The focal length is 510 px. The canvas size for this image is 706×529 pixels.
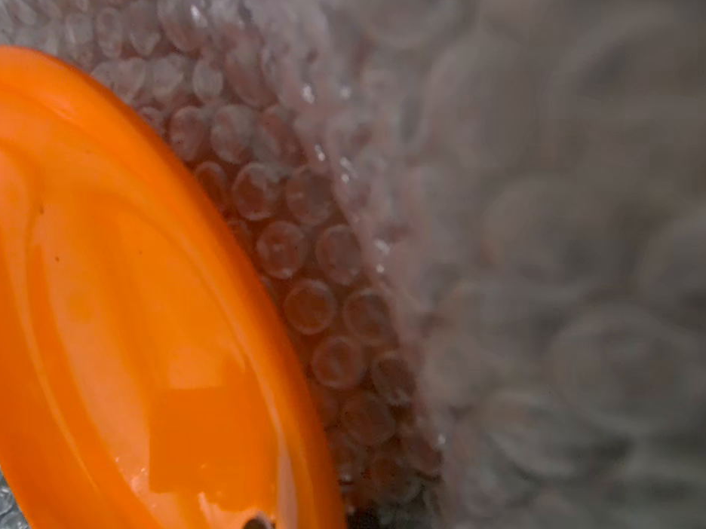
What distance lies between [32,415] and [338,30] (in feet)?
0.507

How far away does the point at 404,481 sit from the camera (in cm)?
8.7

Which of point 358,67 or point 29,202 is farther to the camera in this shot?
point 29,202

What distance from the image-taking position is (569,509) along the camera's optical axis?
0.238ft

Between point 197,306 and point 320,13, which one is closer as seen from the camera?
point 320,13

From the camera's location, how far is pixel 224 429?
10.6 centimetres

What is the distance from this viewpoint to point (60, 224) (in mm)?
115

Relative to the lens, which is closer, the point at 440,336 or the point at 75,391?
the point at 440,336

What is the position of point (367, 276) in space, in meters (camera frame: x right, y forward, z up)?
(0.002, 0.079, -0.002)

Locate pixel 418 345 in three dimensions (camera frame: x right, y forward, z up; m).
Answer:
(0.010, 0.078, -0.011)

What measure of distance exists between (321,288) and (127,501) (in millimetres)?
109

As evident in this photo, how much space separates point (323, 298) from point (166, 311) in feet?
0.136

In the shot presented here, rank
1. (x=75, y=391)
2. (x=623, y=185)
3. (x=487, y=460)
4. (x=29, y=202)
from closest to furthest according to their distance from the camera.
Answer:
1. (x=623, y=185)
2. (x=487, y=460)
3. (x=29, y=202)
4. (x=75, y=391)

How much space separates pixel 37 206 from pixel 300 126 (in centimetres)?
8.0

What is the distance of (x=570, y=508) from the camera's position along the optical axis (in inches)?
2.86

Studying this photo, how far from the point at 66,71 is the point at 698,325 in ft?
0.299

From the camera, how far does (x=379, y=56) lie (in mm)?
66

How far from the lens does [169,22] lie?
7.9cm

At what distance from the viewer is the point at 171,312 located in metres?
0.104

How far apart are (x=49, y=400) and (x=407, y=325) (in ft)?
0.438

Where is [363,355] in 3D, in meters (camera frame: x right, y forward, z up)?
(0.001, 0.084, -0.014)

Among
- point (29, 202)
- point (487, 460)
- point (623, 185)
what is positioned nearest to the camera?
point (623, 185)

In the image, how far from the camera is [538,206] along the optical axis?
0.206ft
